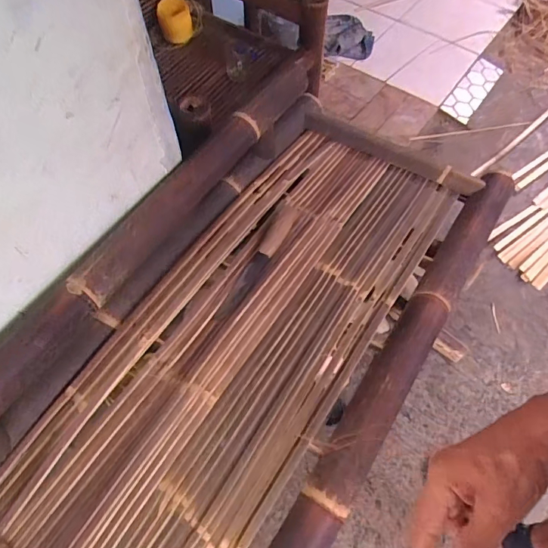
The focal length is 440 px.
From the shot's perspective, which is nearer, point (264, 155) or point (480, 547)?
point (480, 547)

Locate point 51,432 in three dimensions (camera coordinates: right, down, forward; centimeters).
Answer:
(-39.6, 28.2, 79.6)

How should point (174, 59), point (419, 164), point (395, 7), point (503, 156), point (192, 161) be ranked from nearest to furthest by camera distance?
point (192, 161)
point (419, 164)
point (174, 59)
point (503, 156)
point (395, 7)

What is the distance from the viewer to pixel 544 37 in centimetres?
198.3

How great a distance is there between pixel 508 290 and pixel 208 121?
40.43 inches

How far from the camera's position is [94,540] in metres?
0.725

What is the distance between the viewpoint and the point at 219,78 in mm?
1185

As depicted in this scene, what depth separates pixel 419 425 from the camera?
1.147 meters

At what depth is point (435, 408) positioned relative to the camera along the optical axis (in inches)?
45.94

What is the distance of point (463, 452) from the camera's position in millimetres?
350

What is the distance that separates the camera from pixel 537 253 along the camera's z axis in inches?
55.51

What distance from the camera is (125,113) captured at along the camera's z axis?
2.294 ft

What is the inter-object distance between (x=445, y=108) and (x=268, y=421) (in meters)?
1.450

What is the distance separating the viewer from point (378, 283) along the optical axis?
909 millimetres

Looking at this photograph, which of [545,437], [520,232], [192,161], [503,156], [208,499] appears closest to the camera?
[545,437]

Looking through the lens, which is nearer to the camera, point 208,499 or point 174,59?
point 208,499

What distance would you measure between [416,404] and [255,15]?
4.009 feet

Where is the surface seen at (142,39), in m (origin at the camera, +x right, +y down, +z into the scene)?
(-0.196, -0.350, 0.650)

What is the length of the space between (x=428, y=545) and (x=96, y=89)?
67.4 centimetres

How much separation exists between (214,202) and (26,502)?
658mm

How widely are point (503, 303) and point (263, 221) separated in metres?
0.821

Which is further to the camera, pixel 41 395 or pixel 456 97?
pixel 456 97

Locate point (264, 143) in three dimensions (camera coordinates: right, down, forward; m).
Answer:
(-0.021, -0.312, 1.040)
